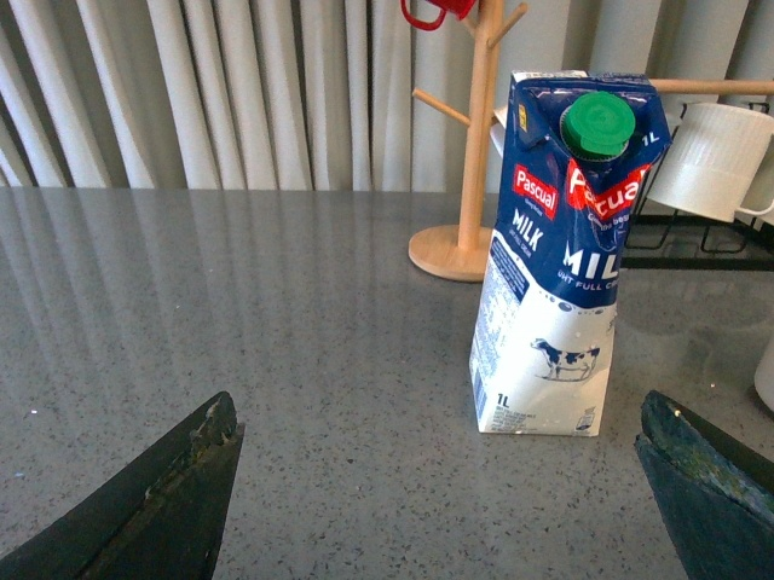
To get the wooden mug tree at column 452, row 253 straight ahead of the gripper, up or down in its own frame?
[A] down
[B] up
A
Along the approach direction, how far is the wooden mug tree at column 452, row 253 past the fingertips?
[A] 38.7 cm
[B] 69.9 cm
A
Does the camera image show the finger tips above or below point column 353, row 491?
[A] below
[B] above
B
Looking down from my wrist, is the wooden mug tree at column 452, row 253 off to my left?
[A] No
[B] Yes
A
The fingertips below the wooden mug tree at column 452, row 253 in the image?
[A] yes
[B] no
A
